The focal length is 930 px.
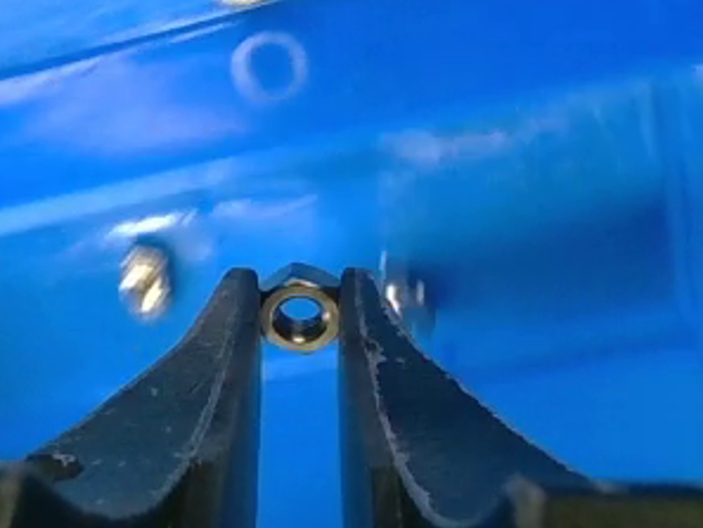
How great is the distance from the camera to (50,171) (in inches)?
5.30

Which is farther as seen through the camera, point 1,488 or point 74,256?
point 74,256

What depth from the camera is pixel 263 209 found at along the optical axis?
0.625ft

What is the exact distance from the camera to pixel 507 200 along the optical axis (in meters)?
0.19

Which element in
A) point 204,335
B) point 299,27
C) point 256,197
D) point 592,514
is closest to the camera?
point 592,514

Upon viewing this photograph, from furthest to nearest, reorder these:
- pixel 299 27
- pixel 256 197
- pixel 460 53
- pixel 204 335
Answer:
pixel 256 197, pixel 299 27, pixel 460 53, pixel 204 335

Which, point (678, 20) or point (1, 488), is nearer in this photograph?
point (1, 488)

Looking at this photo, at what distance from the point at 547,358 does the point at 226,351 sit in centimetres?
11.7

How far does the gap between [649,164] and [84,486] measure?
0.14 meters

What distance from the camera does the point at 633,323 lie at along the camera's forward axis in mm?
205

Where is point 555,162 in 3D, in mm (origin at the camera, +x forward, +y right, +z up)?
(183, 40, 20)

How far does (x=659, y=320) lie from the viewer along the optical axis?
0.20m

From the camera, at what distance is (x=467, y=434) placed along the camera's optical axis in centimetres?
8.6

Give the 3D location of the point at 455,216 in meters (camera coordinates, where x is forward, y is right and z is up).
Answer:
(0.190, 0.021, 0.010)

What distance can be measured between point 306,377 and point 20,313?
2.58 inches

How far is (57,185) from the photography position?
0.13m

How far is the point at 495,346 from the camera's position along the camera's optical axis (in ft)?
0.68

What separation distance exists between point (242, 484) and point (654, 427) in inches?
4.73

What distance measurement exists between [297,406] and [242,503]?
0.387 feet

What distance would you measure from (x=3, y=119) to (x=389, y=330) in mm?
83

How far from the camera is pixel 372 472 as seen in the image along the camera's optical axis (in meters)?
0.08

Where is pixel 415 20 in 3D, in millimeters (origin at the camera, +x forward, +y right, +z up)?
(148, 10, 39)
